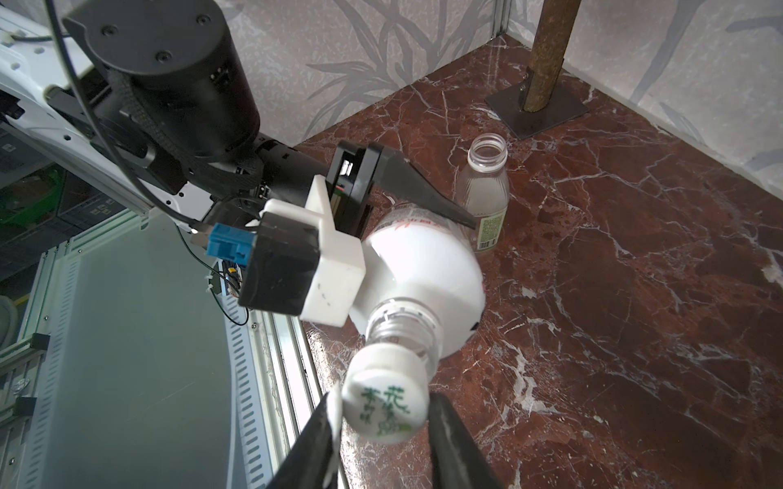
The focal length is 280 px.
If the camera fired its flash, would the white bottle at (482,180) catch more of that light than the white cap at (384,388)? no
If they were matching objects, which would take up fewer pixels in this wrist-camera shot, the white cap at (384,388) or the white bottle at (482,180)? the white bottle
